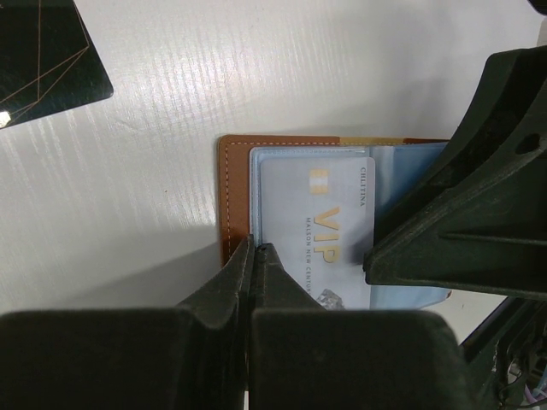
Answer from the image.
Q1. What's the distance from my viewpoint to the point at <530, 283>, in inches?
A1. Around 6 in.

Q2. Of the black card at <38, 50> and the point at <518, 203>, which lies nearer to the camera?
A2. The black card at <38, 50>.

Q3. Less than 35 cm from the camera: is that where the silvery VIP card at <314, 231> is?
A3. Yep.

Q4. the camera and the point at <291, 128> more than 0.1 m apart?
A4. Yep.

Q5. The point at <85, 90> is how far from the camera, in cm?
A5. Around 11 cm.

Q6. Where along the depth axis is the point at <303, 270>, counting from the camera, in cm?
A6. Around 16 cm.

